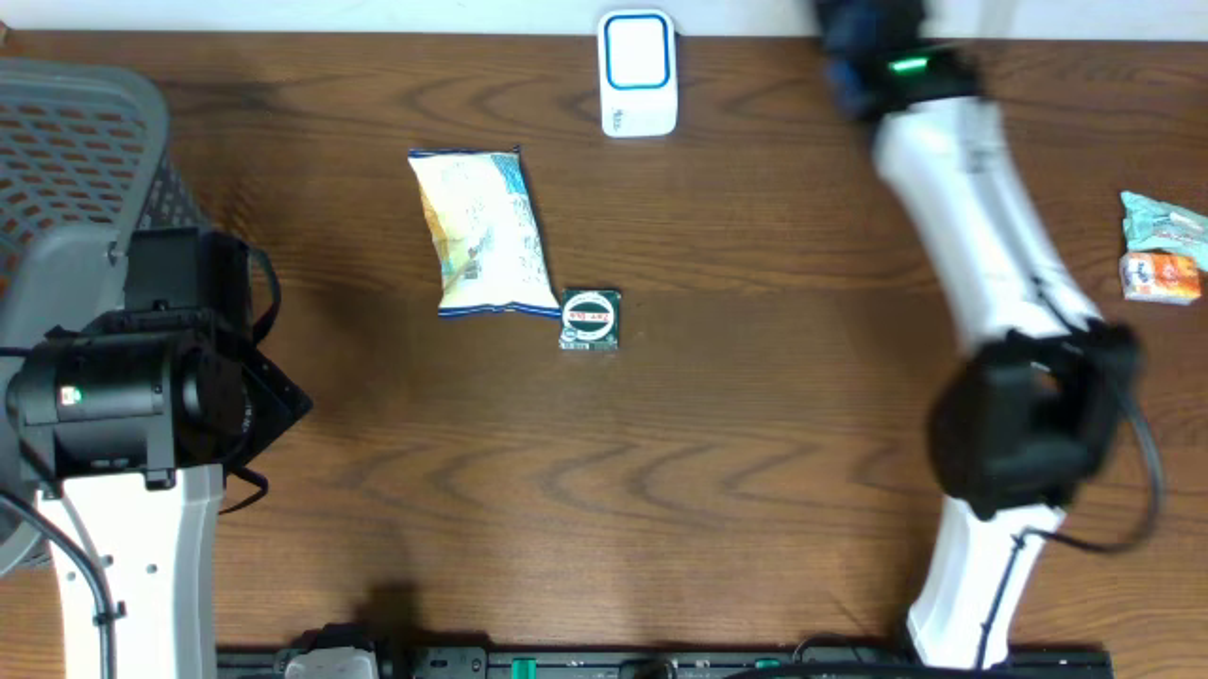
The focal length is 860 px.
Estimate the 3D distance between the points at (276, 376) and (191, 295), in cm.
15.6
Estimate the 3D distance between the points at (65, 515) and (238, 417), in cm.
8.8
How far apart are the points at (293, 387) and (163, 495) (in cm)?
22.7
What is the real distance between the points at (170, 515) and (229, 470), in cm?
18.1
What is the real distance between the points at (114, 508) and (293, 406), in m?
0.224
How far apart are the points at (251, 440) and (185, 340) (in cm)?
18.0
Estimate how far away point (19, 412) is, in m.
0.376
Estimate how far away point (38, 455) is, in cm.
37.4
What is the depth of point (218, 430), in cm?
41.9
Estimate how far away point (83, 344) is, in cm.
39.2
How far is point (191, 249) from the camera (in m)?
0.453
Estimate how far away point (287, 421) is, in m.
0.573
